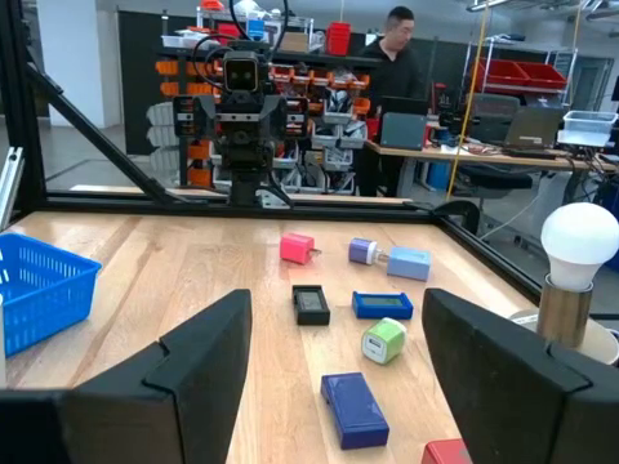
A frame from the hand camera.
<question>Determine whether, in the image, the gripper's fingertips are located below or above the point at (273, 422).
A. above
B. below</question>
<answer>A. above</answer>
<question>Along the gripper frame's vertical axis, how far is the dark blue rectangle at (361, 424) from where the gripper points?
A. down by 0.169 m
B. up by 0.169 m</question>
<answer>A. down by 0.169 m</answer>
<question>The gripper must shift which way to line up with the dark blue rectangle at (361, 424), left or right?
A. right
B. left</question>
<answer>A. right</answer>
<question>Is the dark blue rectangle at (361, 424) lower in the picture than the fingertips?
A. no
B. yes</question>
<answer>B. yes</answer>
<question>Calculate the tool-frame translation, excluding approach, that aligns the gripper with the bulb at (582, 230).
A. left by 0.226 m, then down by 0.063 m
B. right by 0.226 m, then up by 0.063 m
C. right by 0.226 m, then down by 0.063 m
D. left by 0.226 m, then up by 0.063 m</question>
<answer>C. right by 0.226 m, then down by 0.063 m</answer>
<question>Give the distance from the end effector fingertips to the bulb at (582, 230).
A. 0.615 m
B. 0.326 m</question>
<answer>B. 0.326 m</answer>
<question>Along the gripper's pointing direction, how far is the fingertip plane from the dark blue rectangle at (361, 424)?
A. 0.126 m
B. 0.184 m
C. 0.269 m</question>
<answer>A. 0.126 m</answer>
